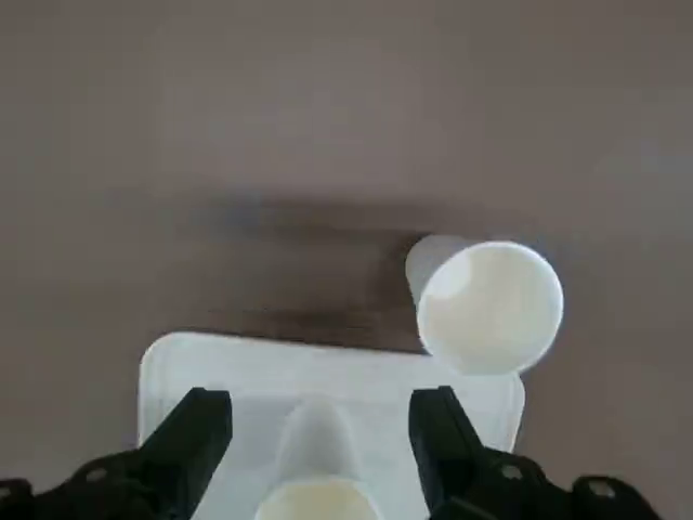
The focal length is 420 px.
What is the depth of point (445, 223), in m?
0.319
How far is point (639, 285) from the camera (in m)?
0.340
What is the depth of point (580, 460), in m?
0.373
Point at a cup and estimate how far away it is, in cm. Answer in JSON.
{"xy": [487, 297], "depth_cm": 29.1}
